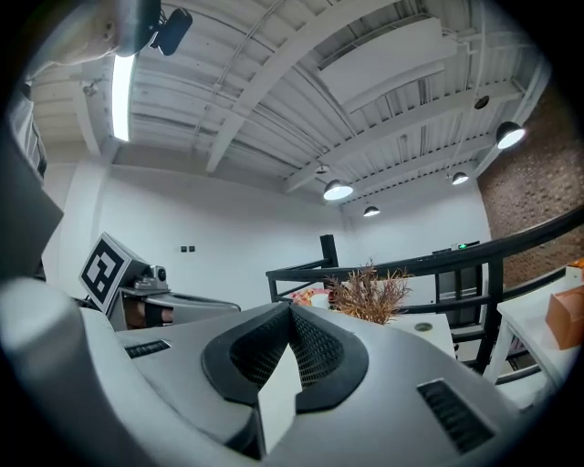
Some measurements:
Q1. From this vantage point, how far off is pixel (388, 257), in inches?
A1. Looks like 231.5 inches.

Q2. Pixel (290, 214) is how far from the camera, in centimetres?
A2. Its depth is about 451.8 centimetres.

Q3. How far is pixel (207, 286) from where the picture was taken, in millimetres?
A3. Its depth is about 2736 millimetres.

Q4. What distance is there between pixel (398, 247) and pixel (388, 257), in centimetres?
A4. Looks like 68.4 centimetres.

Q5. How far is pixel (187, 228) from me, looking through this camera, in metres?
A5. The depth is 2.641 metres.

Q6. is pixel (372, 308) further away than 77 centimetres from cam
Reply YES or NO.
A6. NO

